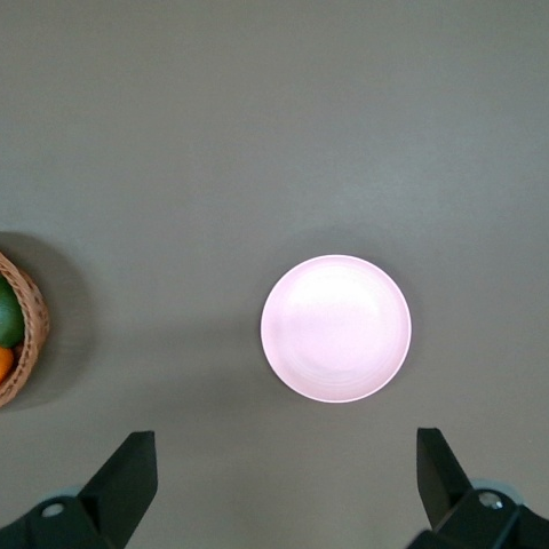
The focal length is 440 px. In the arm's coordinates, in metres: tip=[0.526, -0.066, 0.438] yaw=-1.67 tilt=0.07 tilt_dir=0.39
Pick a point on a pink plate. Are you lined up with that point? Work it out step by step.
Pink plate: at (336, 327)
Going straight down, the gripper lands at: (316, 302)
Error right in the image ≈ 0.027 m
Error up in the image ≈ -0.033 m
Image right, in the arm's axes = (cos(yaw), sin(yaw)) = (cos(-1.67), sin(-1.67)) = (-0.099, -0.995)
Image up, in the arm's axes = (-sin(yaw), cos(yaw)) = (0.995, -0.099)
Move = error right × image right + error up × image up = 0.027 × (-0.099, -0.995) + (-0.033) × (0.995, -0.099) = (-0.036, -0.024) m
New position = tip + move = (0.526, -0.066) + (-0.036, -0.024) = (0.490, -0.090) m
Distance to move = √((-0.036)² + (-0.024)²) = 0.043 m
Lined up (within 0.02 m)? 0.043 ≥ 0.02, so no
